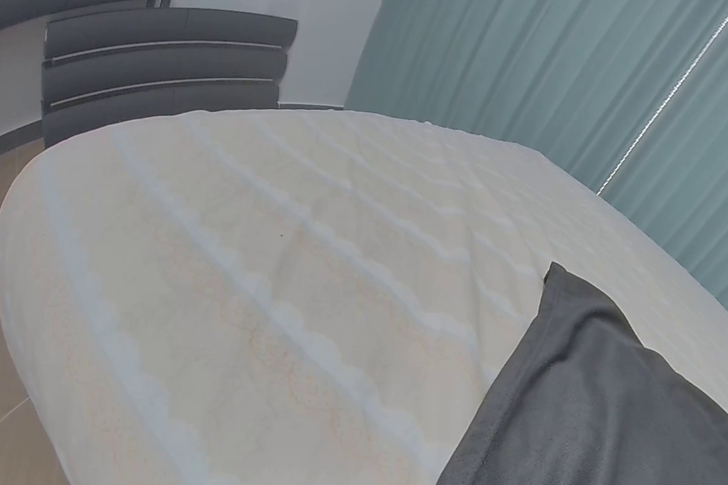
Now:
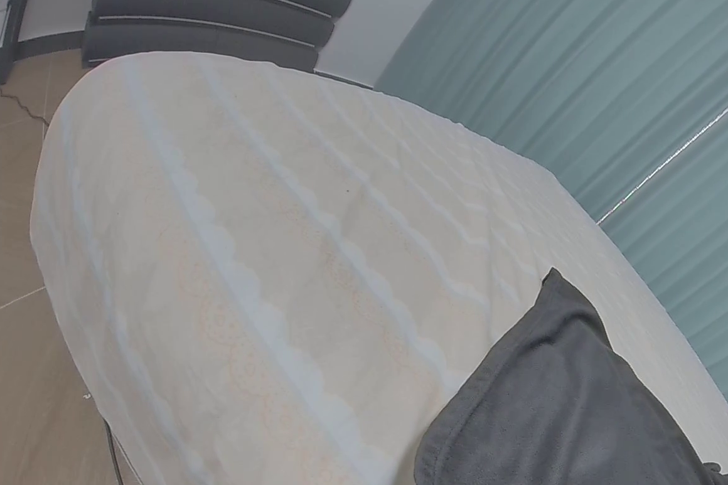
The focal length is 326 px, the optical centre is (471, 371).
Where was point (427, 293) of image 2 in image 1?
[391, 343]
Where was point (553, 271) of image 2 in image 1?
[555, 267]
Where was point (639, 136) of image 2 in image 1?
[621, 95]
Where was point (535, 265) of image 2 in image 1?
[532, 262]
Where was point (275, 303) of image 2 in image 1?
[189, 419]
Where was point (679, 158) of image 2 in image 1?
[668, 108]
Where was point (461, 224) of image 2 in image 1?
[433, 236]
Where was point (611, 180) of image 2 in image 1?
[603, 146]
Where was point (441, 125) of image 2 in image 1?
[405, 128]
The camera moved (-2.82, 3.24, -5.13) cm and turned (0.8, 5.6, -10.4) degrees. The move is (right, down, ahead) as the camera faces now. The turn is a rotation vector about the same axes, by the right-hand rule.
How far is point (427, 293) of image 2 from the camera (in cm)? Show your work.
In image 1: (391, 343)
Lens distortion: small
Without the rotation = (391, 343) rotated by (-0.8, -5.6, 10.4) degrees = (363, 330)
Parallax in x = 363 - 427 = -64 px
Pixels from centre = 363 - 471 = -108 px
Depth = (focal length * move right - pixels from centre * move ahead) / parallax = (326 * (-2.82) - (-108) * (-5.13)) / (-64) = (-919.32 - 554.04) / (-64) = -1473.36 / (-64) = 23.0 cm
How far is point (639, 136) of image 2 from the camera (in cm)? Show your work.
In image 1: (621, 95)
Lens distortion: too large to triangulate
Depth ≈ 125.4 cm
